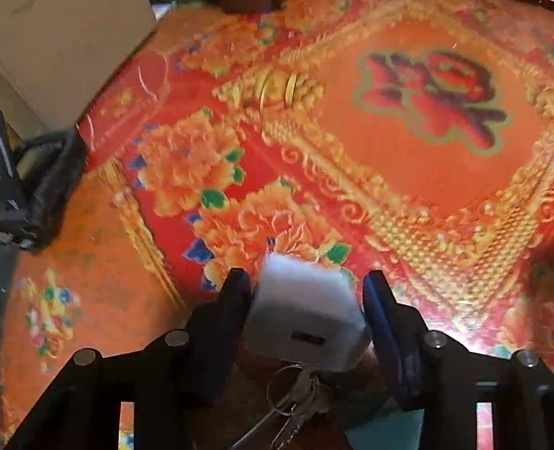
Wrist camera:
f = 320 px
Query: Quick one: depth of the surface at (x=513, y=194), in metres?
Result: 0.182 m
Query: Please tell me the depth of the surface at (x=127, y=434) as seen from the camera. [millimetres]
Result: 163 mm
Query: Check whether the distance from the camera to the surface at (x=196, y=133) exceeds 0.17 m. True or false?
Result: true
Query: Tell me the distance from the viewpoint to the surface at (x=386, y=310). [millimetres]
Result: 92 mm
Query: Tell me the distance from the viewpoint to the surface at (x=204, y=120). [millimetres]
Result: 263 mm
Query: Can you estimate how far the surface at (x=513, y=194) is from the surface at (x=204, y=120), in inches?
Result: 10.0 in
